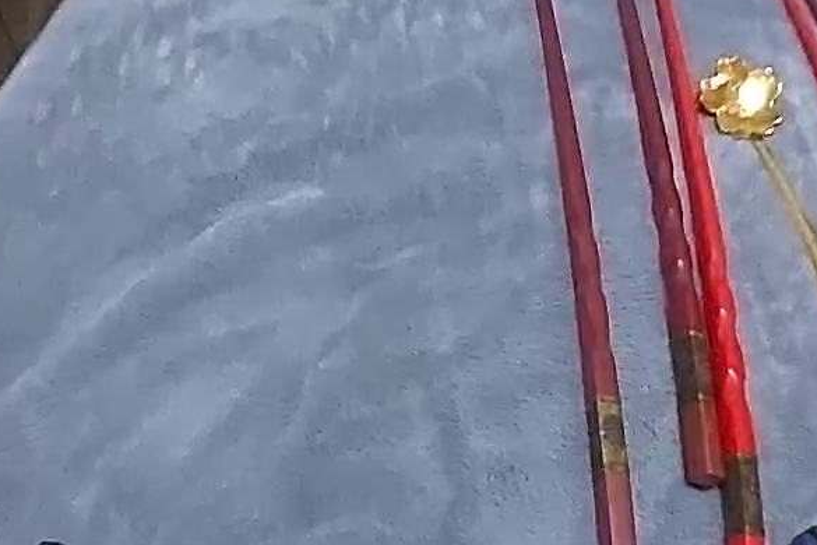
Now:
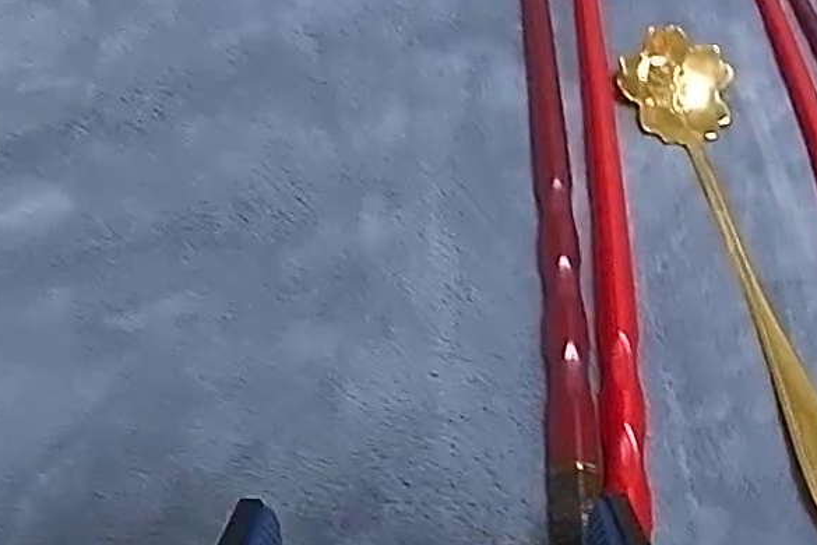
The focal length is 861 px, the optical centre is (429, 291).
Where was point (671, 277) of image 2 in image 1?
[746, 222]
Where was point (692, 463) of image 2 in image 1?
[769, 338]
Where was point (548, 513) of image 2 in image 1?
[672, 368]
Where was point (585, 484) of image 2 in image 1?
[696, 344]
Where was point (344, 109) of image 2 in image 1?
[510, 127]
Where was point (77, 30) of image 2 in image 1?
[305, 81]
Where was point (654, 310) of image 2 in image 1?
[736, 243]
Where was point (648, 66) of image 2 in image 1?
[719, 85]
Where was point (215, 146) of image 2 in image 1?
[423, 153]
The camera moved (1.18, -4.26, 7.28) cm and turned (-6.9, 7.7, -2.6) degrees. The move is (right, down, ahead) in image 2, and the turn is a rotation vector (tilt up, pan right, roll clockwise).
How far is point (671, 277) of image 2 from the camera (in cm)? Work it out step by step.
Same point in image 1: (746, 222)
Lens distortion: too large to triangulate
Depth by eye ≈ 17.0 cm
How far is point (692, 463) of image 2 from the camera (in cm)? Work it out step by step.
Same point in image 1: (769, 338)
Lens distortion: too large to triangulate
Depth by eye ≈ 15.1 cm
